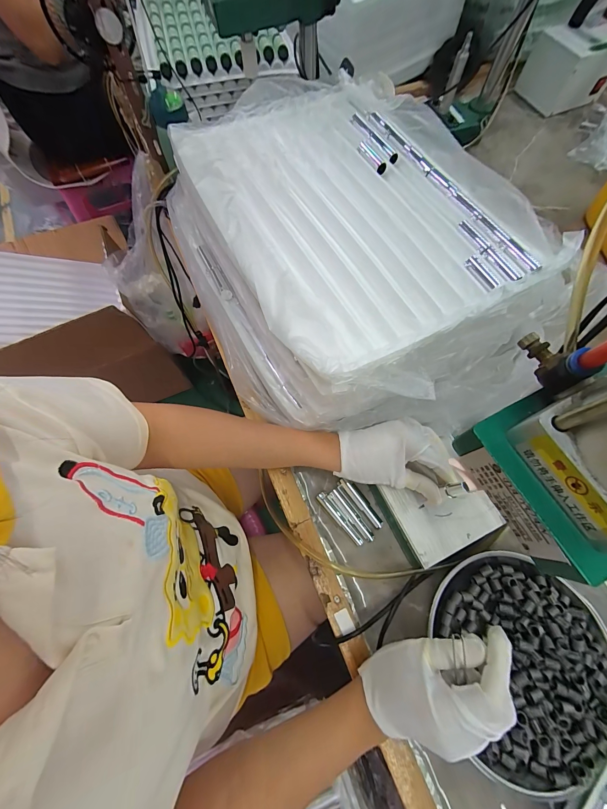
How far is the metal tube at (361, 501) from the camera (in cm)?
40.7
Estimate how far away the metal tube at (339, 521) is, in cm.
39.8
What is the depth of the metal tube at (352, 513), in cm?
39.9
